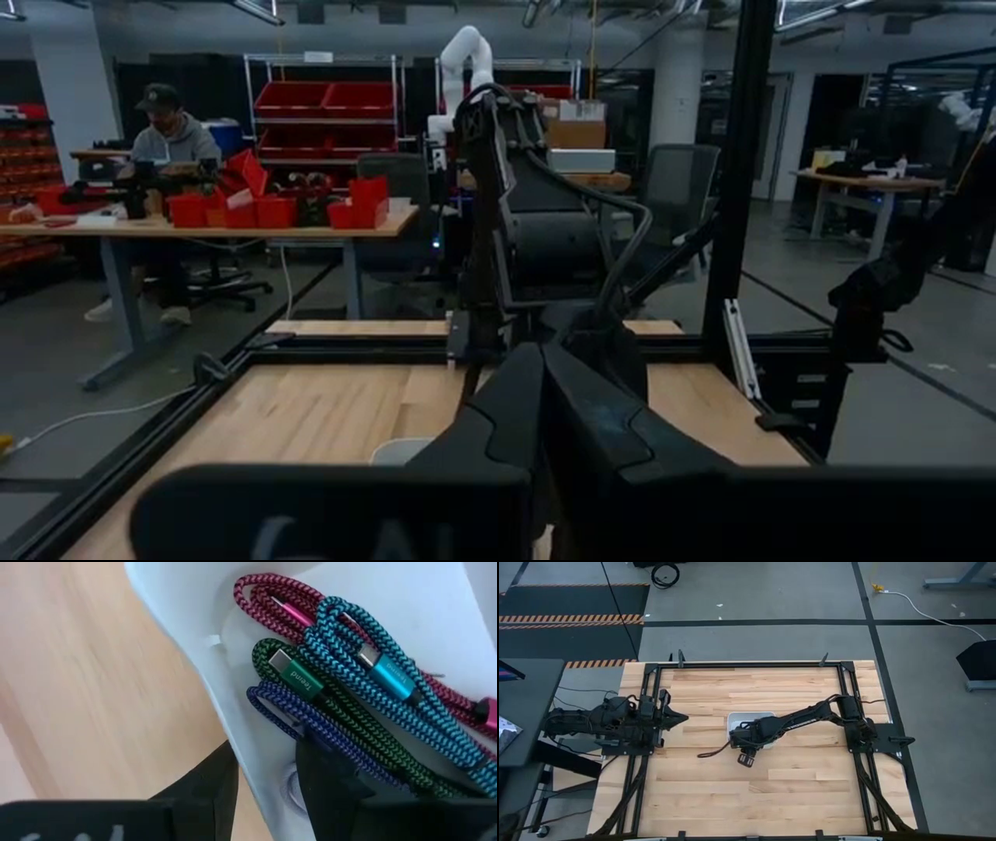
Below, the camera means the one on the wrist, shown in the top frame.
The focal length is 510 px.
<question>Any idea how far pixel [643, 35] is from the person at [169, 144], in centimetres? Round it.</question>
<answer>422 cm</answer>
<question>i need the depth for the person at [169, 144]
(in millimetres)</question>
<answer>2754 mm</answer>
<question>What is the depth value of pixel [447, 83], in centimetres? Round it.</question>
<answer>222 cm</answer>
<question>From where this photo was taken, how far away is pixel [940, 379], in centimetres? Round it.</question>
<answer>259 cm</answer>
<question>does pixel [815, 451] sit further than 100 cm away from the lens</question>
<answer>no</answer>
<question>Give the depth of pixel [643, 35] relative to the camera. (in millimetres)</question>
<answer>4895 mm</answer>
